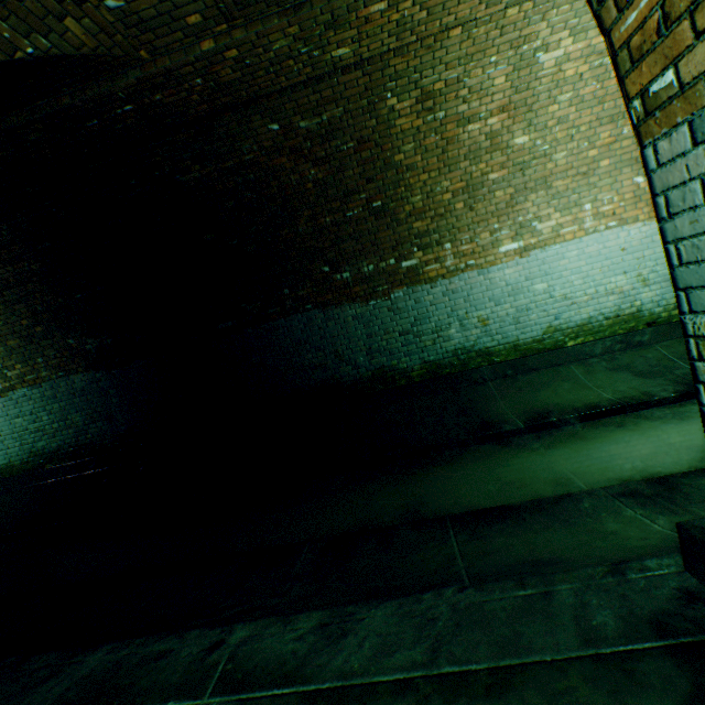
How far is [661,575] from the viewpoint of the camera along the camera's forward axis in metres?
1.58

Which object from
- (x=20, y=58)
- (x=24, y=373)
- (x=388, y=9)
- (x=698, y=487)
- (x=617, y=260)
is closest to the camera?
(x=698, y=487)

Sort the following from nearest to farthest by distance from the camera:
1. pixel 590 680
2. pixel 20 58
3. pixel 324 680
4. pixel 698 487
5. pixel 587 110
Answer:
pixel 590 680, pixel 324 680, pixel 698 487, pixel 20 58, pixel 587 110

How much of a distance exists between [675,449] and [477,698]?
3363 mm

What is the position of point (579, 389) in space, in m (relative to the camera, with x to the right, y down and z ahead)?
(3.30, 0.53, 5.11)

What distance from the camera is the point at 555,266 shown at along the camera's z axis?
5.66 m

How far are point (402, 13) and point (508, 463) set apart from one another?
4.74 meters

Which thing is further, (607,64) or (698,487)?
(607,64)

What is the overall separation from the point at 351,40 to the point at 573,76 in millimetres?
3126

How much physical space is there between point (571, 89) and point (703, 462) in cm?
481

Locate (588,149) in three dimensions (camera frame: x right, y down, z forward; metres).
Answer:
(3.51, -3.02, 5.24)

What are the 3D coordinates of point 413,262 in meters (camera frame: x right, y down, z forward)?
(1.02, -1.49, 5.86)

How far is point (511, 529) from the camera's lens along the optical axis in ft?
8.64

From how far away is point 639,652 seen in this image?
130cm

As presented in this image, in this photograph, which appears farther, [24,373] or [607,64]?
[24,373]

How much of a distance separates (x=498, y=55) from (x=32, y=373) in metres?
9.30

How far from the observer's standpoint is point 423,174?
5363 millimetres

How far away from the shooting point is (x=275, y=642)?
1.76 m

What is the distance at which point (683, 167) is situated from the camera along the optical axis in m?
1.20

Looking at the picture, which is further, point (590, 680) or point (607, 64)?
point (607, 64)

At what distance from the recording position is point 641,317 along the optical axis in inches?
221

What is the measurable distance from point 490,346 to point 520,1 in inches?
167

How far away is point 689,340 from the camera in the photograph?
1.37 metres
